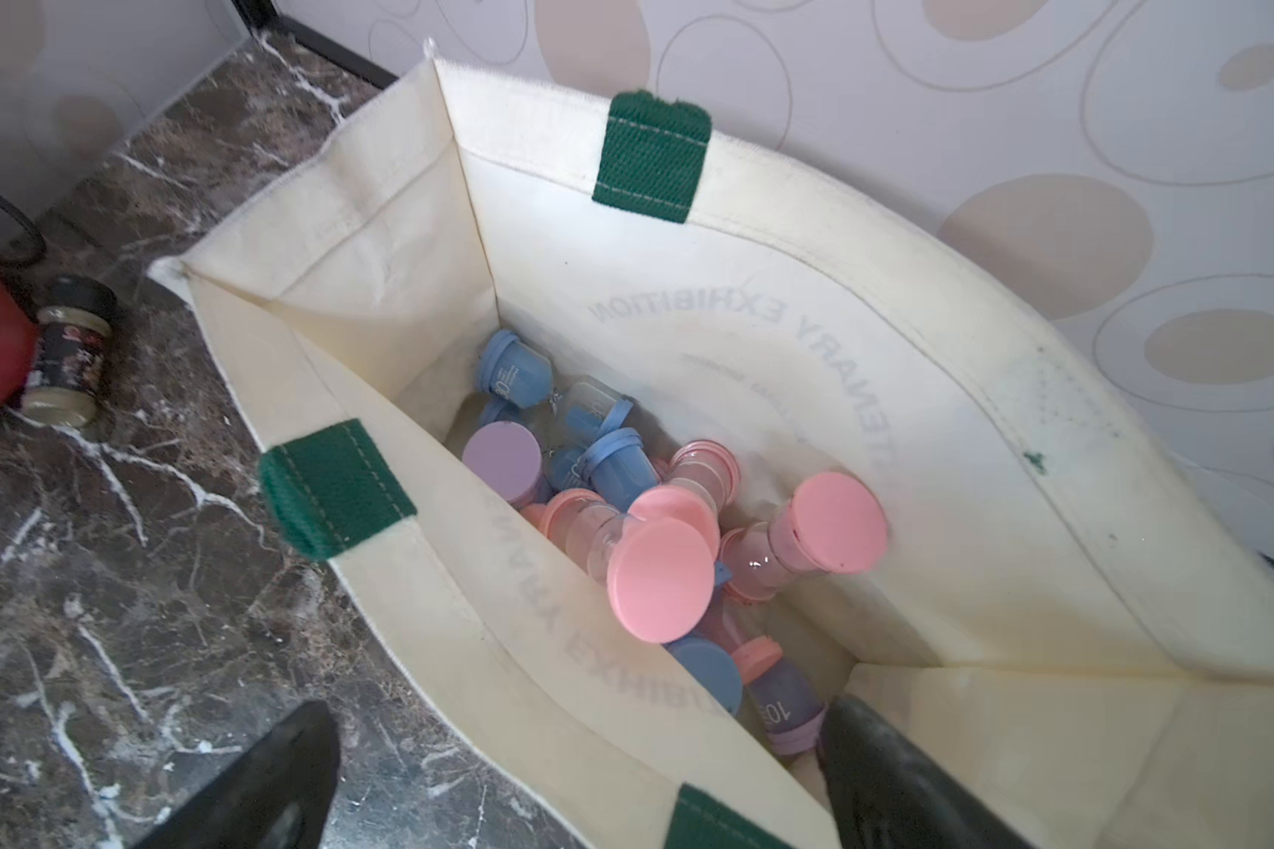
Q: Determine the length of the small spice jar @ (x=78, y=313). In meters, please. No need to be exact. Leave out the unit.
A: 0.11
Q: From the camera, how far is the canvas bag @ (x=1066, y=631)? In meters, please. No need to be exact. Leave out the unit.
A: 0.17
